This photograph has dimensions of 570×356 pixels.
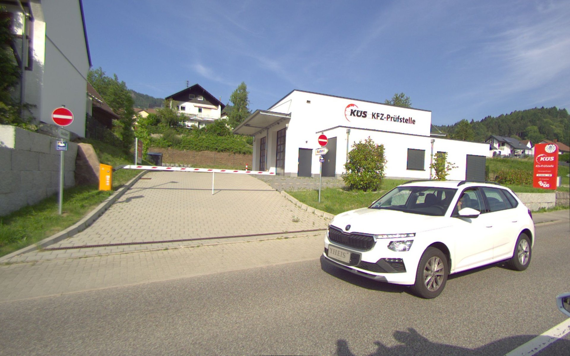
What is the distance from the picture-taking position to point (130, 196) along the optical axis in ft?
32.3

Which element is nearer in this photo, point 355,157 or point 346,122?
point 355,157

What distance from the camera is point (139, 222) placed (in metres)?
7.27

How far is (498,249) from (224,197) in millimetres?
8483

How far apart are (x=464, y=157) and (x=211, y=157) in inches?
1444

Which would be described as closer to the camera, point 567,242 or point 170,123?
point 567,242

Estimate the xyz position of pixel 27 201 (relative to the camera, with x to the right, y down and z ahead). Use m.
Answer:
(-6.77, 0.55, 7.61)

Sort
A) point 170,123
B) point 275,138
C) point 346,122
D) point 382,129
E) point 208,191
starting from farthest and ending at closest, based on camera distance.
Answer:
point 170,123 → point 275,138 → point 346,122 → point 382,129 → point 208,191

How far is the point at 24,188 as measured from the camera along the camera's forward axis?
7.56 metres

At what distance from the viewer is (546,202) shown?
1719 cm

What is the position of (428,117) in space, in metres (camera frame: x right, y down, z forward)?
(12.70, -5.44, 26.29)

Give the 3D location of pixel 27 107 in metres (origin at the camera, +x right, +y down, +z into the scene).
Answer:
(-9.22, -2.48, 10.36)

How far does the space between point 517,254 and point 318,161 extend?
1662cm

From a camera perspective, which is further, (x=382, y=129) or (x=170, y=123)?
(x=170, y=123)

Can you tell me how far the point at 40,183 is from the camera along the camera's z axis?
8.42 metres

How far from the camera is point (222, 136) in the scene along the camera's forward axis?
5357cm

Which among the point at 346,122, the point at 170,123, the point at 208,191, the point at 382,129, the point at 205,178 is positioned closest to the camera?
the point at 208,191

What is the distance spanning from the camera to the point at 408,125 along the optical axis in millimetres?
25678

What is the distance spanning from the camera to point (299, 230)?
752cm

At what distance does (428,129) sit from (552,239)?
67.8ft

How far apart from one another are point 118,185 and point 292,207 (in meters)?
6.55

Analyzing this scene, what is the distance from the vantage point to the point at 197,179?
14.6 metres

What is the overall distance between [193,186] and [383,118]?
1794 centimetres
